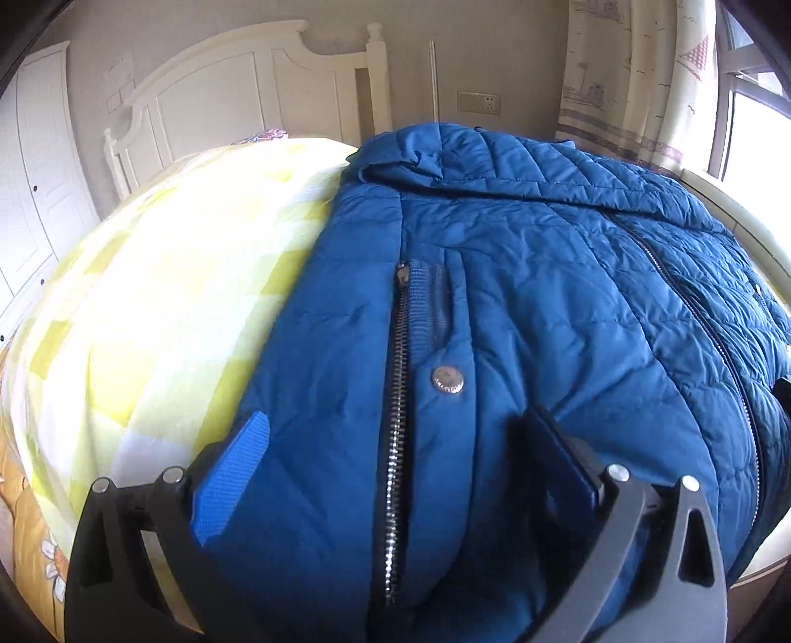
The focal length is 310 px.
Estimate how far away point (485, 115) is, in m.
0.966
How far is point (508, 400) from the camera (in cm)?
10.8
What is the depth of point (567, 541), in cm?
6.0
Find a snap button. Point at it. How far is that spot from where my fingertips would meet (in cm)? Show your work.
Where the fingertips would meet: pixel (394, 404), depth: about 13.1 cm
Snap button: pixel (448, 380), depth: about 11.7 cm
Forward = object depth - fingertip depth = 11.7 - 13.1 = -1.4 cm
Right of the fingertips: about 2.1 cm
Down from the fingertips: about -1.3 cm
Total distance = sqrt(forward^2 + right^2 + down^2) = sqrt((-1.4)^2 + 2.1^2 + (-1.3)^2) = 2.8 cm
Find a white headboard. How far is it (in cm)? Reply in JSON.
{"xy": [257, 94], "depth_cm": 86.9}
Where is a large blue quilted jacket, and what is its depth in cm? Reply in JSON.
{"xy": [519, 297], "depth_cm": 14.6}
